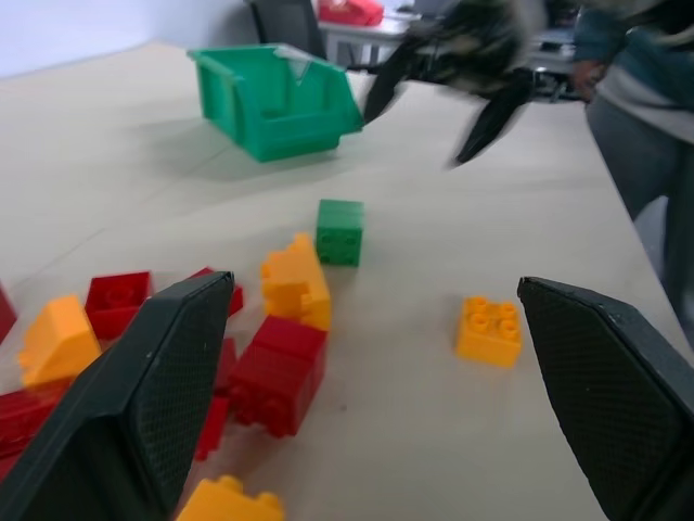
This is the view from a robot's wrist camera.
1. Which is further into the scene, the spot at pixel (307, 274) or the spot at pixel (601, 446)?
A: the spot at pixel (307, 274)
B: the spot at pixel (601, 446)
A: the spot at pixel (307, 274)
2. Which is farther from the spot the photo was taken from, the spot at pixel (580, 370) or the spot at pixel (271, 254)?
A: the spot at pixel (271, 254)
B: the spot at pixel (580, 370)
A: the spot at pixel (271, 254)
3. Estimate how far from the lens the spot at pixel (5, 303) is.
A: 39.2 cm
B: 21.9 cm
B: 21.9 cm
